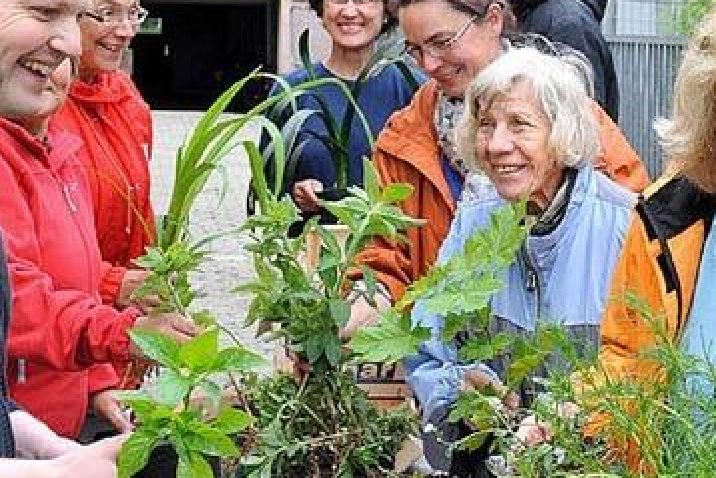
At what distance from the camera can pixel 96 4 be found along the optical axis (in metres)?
3.90

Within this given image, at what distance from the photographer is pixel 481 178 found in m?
3.32

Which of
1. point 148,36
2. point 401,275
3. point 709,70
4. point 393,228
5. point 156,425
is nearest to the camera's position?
point 156,425

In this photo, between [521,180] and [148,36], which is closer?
[521,180]

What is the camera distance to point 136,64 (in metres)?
29.7

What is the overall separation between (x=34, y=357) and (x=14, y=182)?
0.34 meters

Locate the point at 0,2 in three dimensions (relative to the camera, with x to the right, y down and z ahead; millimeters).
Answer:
(-461, -306, 2043)

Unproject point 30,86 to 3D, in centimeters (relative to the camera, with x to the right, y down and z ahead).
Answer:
(-43, -20, 210)

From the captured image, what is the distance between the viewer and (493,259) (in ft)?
7.93

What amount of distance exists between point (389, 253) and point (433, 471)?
63 centimetres

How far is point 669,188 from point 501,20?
1.48 m

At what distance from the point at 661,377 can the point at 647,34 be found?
34.0ft

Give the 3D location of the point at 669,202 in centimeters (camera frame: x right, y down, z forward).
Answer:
(50, -6, 249)

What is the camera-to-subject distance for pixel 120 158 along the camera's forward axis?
12.9 ft

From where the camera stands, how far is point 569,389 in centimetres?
202

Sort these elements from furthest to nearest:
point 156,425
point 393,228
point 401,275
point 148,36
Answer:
point 148,36
point 401,275
point 393,228
point 156,425

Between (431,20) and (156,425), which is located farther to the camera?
(431,20)

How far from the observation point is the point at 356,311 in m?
2.97

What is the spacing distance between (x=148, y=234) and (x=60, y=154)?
0.58 m

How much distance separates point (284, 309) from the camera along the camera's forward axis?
288 centimetres

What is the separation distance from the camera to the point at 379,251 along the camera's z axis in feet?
11.2

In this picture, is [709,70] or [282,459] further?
[282,459]

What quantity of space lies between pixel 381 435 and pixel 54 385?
2.27 feet
